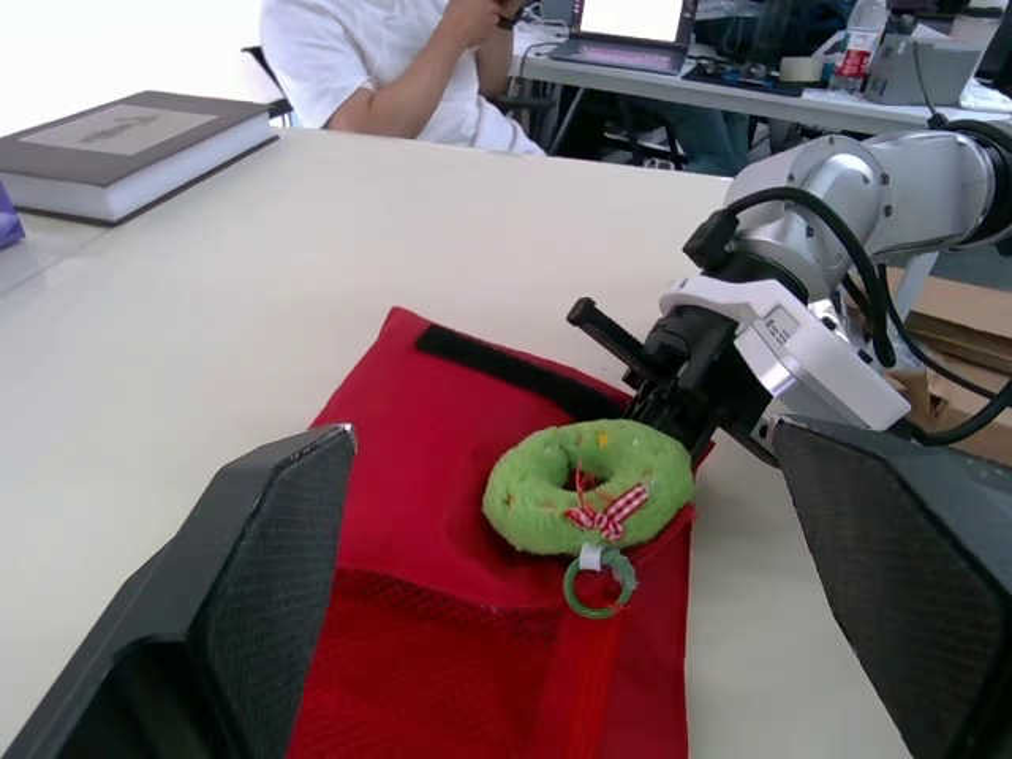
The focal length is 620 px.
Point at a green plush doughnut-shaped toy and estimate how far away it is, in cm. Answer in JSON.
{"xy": [546, 492], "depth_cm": 20.6}
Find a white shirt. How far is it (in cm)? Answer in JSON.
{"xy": [397, 65], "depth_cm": 104.6}
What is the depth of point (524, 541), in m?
0.204
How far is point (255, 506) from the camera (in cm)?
6.9
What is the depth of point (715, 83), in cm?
132.0
